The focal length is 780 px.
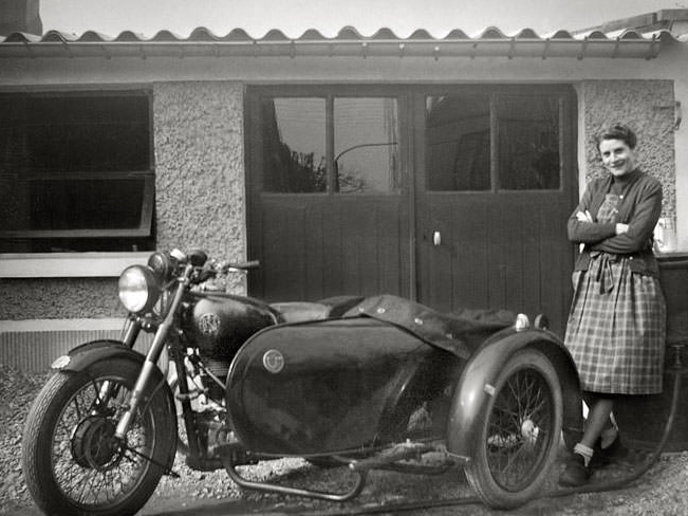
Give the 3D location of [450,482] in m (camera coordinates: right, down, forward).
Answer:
(0.58, 1.23, 4.26)

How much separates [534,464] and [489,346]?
710 millimetres

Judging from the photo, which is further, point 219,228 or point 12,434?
point 219,228

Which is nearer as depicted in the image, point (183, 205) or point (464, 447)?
point (464, 447)

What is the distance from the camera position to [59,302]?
19.4 ft

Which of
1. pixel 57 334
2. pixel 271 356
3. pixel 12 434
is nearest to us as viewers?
pixel 271 356

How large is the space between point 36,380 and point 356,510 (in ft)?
10.1

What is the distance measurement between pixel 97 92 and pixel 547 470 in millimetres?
4420

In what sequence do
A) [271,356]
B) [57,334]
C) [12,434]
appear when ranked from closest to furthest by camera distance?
1. [271,356]
2. [12,434]
3. [57,334]

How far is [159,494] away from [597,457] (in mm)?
2470

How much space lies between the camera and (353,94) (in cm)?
616

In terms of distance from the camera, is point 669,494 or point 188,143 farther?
point 188,143

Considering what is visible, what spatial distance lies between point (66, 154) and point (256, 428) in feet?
12.4

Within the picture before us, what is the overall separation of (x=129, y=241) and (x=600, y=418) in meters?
3.73

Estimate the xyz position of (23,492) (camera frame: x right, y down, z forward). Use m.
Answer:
(-1.76, 1.29, 4.28)

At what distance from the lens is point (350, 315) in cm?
370

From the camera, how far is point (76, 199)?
6178 millimetres

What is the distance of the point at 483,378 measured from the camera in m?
3.68

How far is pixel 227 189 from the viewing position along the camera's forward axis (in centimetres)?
599

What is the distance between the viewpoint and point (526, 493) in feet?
12.7

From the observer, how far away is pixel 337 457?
351 cm

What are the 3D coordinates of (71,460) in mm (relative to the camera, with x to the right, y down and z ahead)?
(-1269, 942, 3621)

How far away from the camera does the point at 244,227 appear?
19.6 feet
